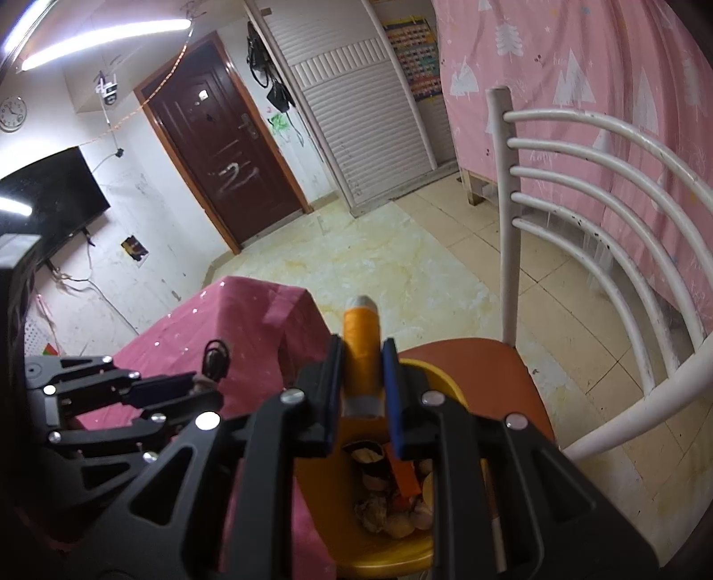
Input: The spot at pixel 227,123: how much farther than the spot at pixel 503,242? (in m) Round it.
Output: Roughly 1.6 m.
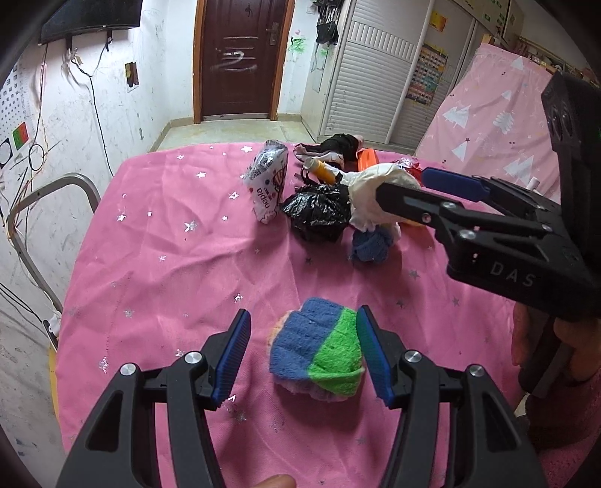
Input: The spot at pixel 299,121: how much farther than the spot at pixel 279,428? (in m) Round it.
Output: Roughly 2.2 m.
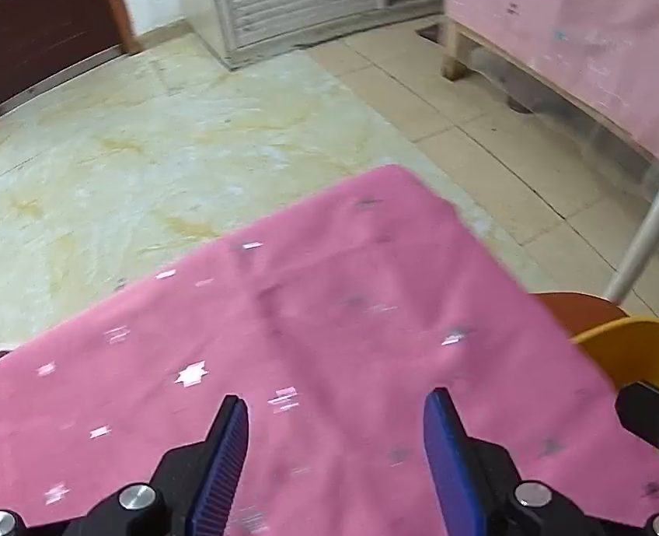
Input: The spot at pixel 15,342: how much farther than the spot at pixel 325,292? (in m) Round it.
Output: Roughly 0.9 m.
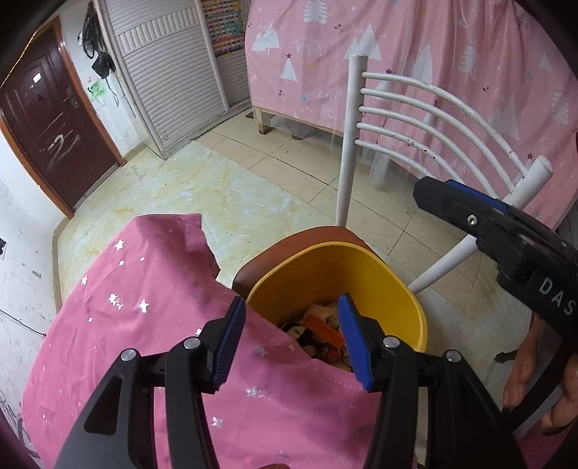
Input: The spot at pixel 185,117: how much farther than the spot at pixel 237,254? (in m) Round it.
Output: Roughly 0.4 m.
